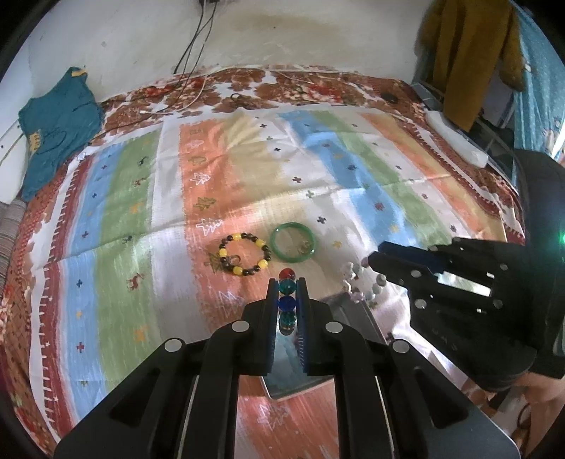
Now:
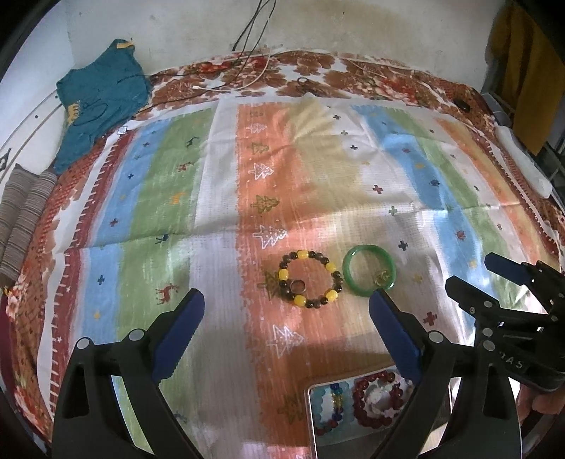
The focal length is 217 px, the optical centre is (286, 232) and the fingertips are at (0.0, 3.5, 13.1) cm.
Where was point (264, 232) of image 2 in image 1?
[204, 223]
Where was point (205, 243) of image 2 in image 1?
[161, 237]
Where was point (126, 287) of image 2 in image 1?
[101, 284]
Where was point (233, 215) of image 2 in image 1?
[181, 214]
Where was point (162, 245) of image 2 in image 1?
[128, 244]
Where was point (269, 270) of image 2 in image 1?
[212, 252]
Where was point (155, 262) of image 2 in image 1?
[123, 258]
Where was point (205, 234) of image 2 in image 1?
[160, 230]
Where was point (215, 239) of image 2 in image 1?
[168, 233]
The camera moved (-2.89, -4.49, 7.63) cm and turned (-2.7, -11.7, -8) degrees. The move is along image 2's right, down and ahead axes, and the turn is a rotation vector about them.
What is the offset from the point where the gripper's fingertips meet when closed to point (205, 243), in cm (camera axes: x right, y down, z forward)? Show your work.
Match in image 1: (161, 237)
Lens distortion: too large to triangulate
Estimated depth ≈ 26.7 cm
Right of the camera ≈ -10.4 cm
Down from the camera ≈ 1.4 cm
From the fingertips = (right, down, depth) − fingertips = (-10.4, 1.4, 26.7) − (0.0, 3.5, 13.1) = (-10.4, -2.1, 13.6) cm
Would closing now pinch that exact spot? no
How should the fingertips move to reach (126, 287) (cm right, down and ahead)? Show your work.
Match in image 1: (101, 284)
Lens distortion: too large to triangulate
Estimated depth ≈ 23.6 cm
Right of the camera ≈ -22.3 cm
Down from the camera ≈ 7.6 cm
From the fingertips = (right, down, depth) − fingertips = (-22.3, 7.6, 23.6) − (0.0, 3.5, 13.1) = (-22.3, 4.1, 10.5) cm
Would closing now pinch that exact spot? no
